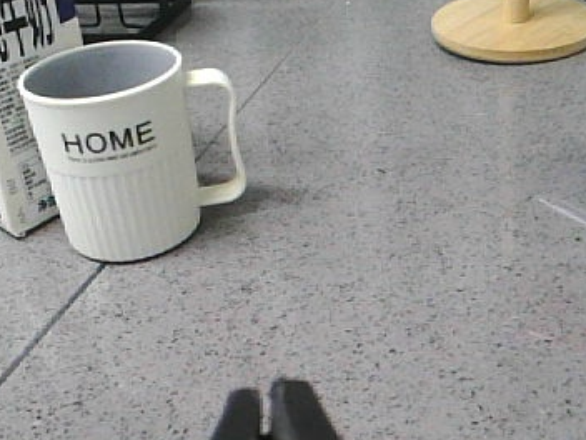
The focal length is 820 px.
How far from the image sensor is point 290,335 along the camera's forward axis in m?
0.372

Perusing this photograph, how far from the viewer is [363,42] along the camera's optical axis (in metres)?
0.684

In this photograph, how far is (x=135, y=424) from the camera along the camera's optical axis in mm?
333

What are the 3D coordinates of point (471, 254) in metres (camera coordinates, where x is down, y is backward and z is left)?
(0.017, -0.413, -0.089)

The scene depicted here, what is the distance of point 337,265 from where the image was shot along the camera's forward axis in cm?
41.5

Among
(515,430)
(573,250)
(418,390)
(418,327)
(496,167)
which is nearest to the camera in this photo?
(515,430)

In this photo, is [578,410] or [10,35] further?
[10,35]

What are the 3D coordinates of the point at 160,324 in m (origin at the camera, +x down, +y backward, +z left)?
(0.049, -0.387, 0.063)

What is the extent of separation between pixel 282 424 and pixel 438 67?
0.553 m

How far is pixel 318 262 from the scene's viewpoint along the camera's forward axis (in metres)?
0.418

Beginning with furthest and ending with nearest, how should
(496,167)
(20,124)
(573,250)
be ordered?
(496,167) > (20,124) > (573,250)

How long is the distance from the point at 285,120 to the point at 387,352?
0.251m

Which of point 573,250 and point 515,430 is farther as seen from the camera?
point 573,250

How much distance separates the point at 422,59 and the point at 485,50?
50 millimetres

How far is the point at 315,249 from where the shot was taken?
42.9 cm

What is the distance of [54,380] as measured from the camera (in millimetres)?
360

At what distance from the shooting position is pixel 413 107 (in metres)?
0.567

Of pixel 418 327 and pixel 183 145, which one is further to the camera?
pixel 183 145

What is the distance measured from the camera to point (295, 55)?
2.210 feet

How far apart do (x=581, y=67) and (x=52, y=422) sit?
44.3 cm

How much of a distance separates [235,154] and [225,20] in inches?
13.25

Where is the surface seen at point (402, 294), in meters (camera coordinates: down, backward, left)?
(0.035, -0.391, -0.052)

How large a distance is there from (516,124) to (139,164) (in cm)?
25.5
